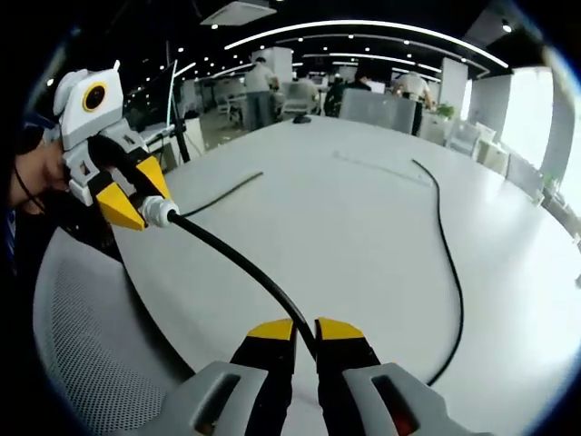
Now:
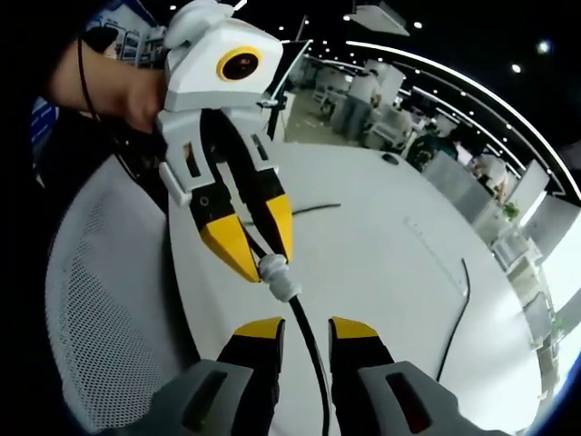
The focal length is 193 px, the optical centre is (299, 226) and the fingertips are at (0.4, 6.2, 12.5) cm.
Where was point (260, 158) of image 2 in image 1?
[128, 145]
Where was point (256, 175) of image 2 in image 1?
[129, 157]
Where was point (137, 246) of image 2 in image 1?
[104, 295]
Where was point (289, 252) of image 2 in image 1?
[166, 194]
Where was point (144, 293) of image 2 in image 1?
[123, 331]
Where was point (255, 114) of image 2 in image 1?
[123, 124]
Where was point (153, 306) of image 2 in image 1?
[135, 340]
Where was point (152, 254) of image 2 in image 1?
[122, 300]
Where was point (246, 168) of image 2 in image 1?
[122, 157]
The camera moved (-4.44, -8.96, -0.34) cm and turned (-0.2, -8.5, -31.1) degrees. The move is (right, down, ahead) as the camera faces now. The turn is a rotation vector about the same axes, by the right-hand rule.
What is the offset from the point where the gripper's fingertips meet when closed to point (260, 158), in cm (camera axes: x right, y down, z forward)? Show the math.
In image 1: (128, 145)
Lens distortion: too large to triangulate
Depth by eye ≈ 13.8 cm
Right of the camera ≈ -3.0 cm
Down from the camera ≈ -5.1 cm
Offset = (right, down, depth) - fingertips = (-3.0, -5.1, 13.8) - (0.4, 6.2, 12.5) = (-3.4, -11.3, 1.3) cm
Is that point where the fingertips would close? no
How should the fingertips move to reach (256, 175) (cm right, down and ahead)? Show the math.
In image 1: (129, 157)
Lens distortion: too large to triangulate
Depth by eye ≈ 13.3 cm
Right of the camera ≈ -3.1 cm
Down from the camera ≈ -3.6 cm
Offset = (right, down, depth) - fingertips = (-3.1, -3.6, 13.3) - (0.4, 6.2, 12.5) = (-3.5, -9.8, 0.8) cm
Is that point where the fingertips would close? no
